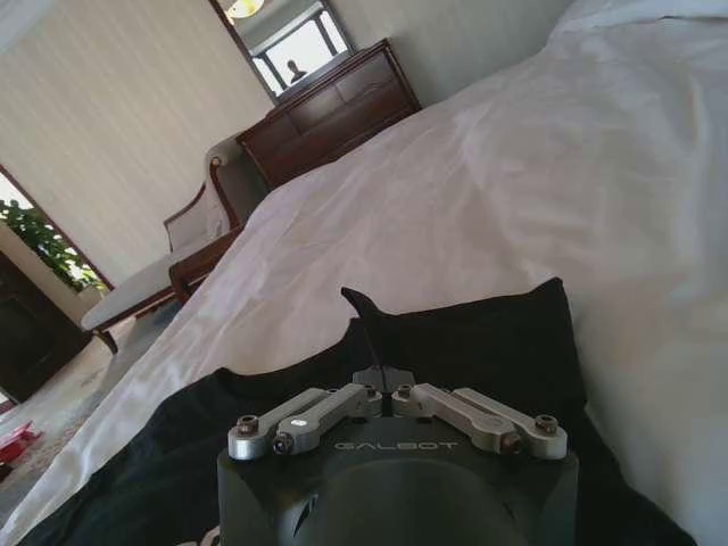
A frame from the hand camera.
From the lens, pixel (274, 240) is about 3.0 ft away.
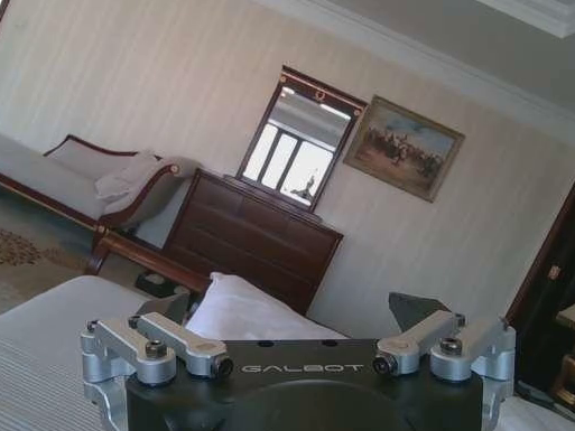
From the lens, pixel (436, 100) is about 11.8 ft away.
